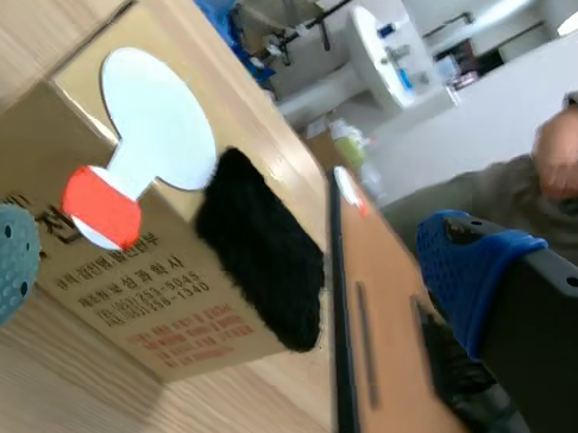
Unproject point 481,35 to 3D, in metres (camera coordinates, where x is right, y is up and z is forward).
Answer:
(1.072, 1.015, 2.612)

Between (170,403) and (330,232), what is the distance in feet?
1.31

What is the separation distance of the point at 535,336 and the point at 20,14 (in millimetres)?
350

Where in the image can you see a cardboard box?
(26, 167)

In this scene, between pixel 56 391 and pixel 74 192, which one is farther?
pixel 56 391

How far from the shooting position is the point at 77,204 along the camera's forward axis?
146 millimetres

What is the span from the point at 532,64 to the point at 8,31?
2406 millimetres

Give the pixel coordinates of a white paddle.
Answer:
(157,120)

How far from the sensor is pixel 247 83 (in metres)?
0.60

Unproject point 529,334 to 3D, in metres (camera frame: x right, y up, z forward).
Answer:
(0.041, -0.020, 0.080)

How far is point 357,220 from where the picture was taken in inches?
29.87

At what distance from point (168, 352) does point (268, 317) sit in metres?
0.07

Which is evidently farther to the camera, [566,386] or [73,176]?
[73,176]

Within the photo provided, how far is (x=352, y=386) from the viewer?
489 mm

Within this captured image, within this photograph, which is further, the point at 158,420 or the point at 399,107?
the point at 399,107

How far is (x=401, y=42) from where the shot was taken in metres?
2.35

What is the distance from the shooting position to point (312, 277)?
251mm

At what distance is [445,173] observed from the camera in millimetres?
2431

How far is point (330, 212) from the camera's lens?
682 millimetres
